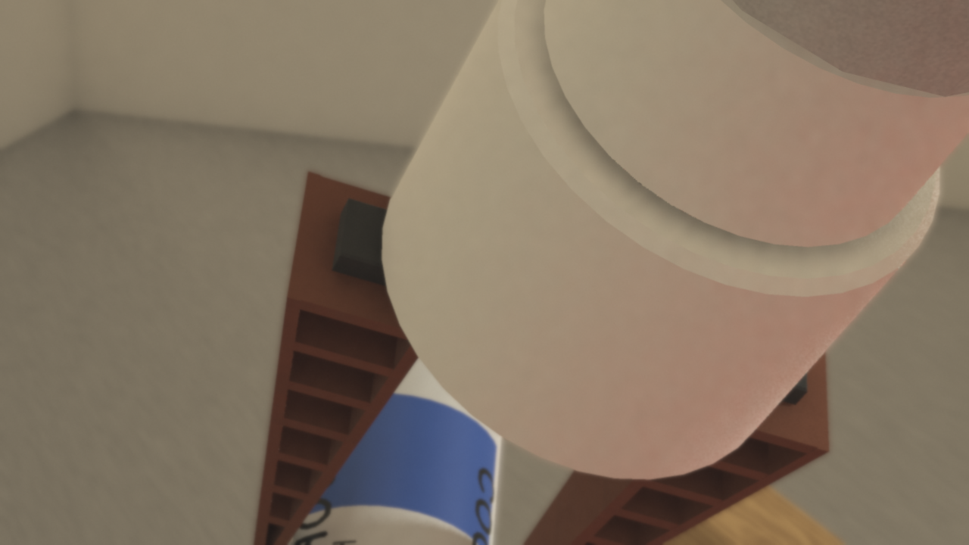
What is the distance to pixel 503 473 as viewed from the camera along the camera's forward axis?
281.6 centimetres

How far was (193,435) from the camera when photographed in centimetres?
290.3

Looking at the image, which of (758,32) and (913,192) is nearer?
(758,32)

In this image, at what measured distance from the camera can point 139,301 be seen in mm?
3382

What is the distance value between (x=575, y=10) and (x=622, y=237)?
0.120 feet

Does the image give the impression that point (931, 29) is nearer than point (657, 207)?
Yes

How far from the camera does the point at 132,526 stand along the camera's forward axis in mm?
2642

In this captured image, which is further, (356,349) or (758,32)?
(356,349)

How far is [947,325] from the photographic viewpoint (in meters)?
3.377

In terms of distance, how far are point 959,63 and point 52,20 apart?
4147mm

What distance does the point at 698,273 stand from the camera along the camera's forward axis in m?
0.324

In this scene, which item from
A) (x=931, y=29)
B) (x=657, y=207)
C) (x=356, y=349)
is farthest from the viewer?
(x=356, y=349)

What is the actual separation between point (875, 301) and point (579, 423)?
3.180m

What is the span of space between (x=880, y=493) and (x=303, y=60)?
186.9 centimetres

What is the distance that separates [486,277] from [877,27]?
0.296ft

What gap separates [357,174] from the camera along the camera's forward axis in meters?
4.056

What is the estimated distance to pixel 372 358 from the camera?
0.396 m

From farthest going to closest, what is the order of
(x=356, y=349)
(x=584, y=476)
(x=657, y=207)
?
(x=584, y=476)
(x=356, y=349)
(x=657, y=207)

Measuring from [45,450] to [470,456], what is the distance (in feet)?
7.998

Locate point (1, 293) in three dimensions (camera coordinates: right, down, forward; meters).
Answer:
(-0.798, 0.034, 3.401)

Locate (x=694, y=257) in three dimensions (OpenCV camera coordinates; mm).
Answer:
(33, -2, 323)

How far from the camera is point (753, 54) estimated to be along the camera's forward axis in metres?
0.298

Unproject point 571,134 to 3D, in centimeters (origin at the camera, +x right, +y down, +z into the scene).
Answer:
(1.4, -2.2, 32.8)
